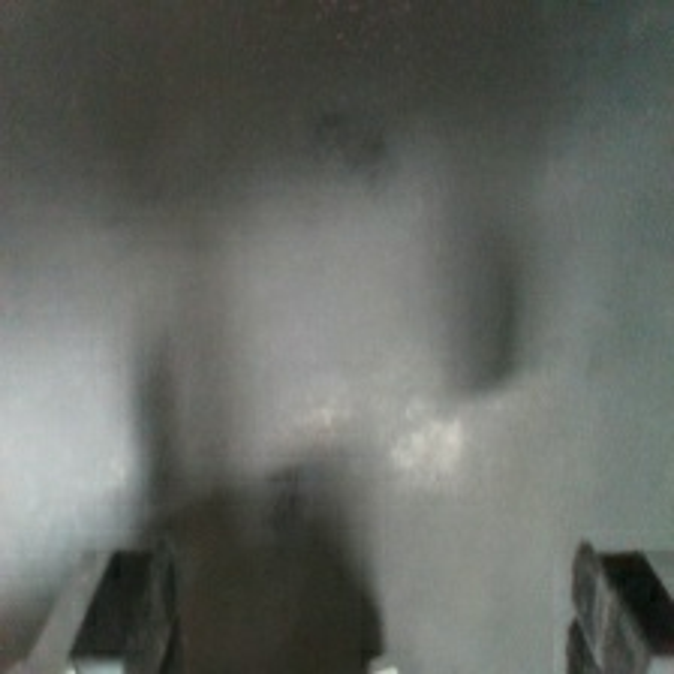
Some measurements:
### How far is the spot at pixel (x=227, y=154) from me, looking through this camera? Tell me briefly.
About 7.9 centimeters from the camera.

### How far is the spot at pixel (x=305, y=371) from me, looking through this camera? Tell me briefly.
About 9.1 centimeters from the camera.

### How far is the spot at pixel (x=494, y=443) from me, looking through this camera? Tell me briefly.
About 10.2 centimeters from the camera.

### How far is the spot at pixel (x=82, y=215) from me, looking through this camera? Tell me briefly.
About 7.8 centimeters from the camera.

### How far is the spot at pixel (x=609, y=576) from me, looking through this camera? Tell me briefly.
About 7.6 centimeters from the camera.

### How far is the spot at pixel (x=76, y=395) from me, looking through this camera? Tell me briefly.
About 8.5 centimeters from the camera.

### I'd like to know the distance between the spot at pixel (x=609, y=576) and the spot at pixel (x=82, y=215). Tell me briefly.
Close to 9.1 centimeters.

